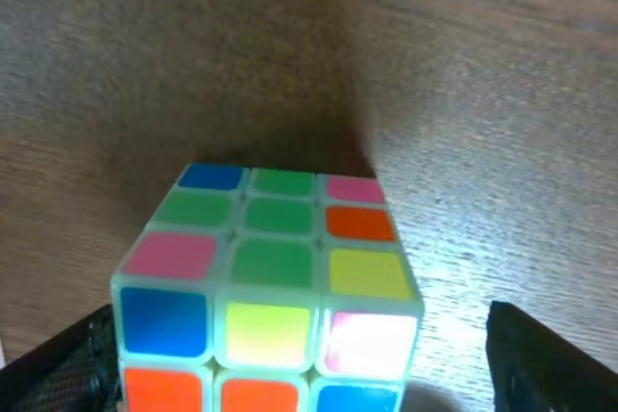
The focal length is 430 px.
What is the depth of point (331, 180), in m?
0.120
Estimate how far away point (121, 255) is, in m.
0.140
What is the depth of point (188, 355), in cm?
7.8
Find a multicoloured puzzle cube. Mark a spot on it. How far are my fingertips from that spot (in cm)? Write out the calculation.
Where the fingertips would meet: pixel (294, 329), depth ≈ 9.5 cm
Multicoloured puzzle cube: pixel (267, 303), depth ≈ 7.5 cm
Forward = object depth - fingertip depth = 7.5 - 9.5 = -2.0 cm
Right of the fingertips ≈ -0.5 cm
Down from the fingertips ≈ -1.2 cm
Distance = sqrt(forward^2 + right^2 + down^2) = sqrt((-2.0)^2 + (-0.5)^2 + (-1.2)^2) = 2.4 cm
